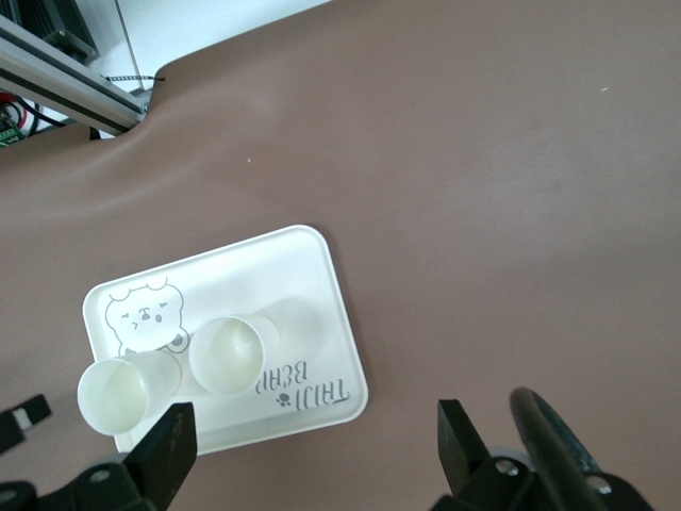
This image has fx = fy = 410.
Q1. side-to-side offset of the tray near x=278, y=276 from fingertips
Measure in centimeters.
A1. left 5.9 cm

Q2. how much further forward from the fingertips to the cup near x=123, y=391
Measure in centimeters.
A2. 24.2 cm

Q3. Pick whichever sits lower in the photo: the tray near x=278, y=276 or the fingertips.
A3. the fingertips

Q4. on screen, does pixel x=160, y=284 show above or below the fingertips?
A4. above

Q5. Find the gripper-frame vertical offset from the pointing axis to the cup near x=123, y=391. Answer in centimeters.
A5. down 10.4 cm

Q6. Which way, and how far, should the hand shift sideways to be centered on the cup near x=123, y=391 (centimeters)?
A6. left 20.9 cm

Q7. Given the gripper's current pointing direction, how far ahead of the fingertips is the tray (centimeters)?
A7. 30.3 cm

